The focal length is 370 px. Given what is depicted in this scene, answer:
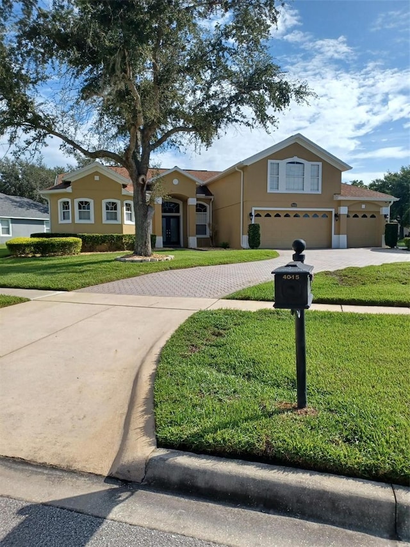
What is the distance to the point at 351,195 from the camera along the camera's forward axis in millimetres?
25188

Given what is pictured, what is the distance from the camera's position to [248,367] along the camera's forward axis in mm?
4297

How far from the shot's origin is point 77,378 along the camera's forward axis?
438 centimetres

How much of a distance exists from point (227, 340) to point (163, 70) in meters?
12.5

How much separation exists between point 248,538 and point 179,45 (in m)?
15.2

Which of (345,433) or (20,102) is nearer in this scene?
(345,433)

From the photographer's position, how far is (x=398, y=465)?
2.52 metres

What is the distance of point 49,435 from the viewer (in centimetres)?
327

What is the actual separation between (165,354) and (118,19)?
11188 millimetres

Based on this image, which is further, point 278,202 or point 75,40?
point 278,202

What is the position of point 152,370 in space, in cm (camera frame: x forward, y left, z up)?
(444, 63, -116)

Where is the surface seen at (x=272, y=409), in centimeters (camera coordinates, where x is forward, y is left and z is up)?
(330, -60, -120)

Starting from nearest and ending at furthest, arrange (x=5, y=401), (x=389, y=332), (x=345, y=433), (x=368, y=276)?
(x=345, y=433) < (x=5, y=401) < (x=389, y=332) < (x=368, y=276)

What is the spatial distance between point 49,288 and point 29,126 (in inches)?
306

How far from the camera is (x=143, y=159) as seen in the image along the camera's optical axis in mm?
15758

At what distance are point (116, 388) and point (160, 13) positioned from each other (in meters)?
12.3

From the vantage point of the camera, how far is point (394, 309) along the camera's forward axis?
7.17 meters

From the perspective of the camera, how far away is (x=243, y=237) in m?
23.5

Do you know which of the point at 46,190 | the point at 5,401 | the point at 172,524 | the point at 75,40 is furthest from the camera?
the point at 46,190

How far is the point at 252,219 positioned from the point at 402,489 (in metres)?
21.7

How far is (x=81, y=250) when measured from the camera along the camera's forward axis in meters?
21.3

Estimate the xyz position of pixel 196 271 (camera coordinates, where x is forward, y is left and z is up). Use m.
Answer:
(12.64, 0.27, 0.07)

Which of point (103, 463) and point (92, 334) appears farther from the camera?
point (92, 334)
